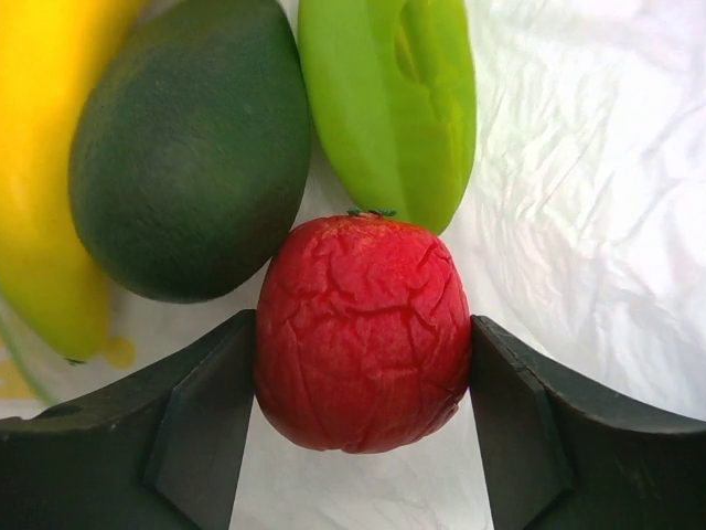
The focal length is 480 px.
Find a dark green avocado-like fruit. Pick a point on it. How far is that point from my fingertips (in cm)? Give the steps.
Where the fingertips would meet: pixel (361, 323), depth: about 14.9 cm
Dark green avocado-like fruit: pixel (191, 149), depth: about 12.0 cm
Ahead = object depth - fingertip depth = 12.0 - 14.9 = -2.9 cm
Right of the fingertips: about -4.2 cm
Down from the fingertips: about -4.7 cm
Straight-line distance = sqrt(ahead^2 + right^2 + down^2) = sqrt((-2.9)^2 + (-4.2)^2 + (-4.7)^2) = 6.9 cm
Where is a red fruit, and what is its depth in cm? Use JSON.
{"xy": [363, 352], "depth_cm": 11.4}
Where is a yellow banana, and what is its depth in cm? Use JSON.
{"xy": [45, 41], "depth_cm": 12.2}
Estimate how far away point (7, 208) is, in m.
0.124
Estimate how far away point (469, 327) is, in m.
0.131
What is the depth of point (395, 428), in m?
0.117
